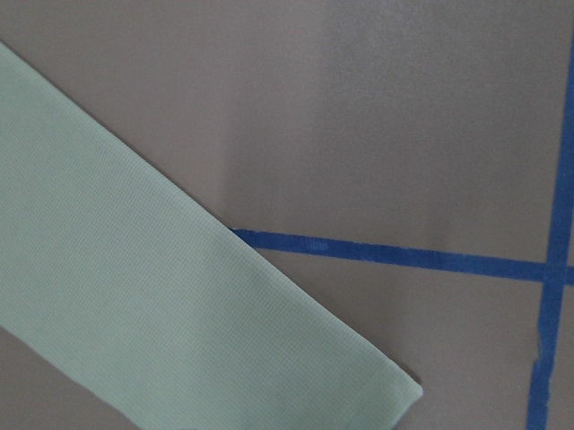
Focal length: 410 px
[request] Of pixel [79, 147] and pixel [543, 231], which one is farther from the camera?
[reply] Pixel [79, 147].
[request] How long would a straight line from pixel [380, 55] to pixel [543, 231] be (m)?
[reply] About 0.125 m.
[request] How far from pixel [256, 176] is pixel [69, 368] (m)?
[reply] About 0.172 m.
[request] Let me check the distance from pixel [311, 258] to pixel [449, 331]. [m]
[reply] About 0.083 m.
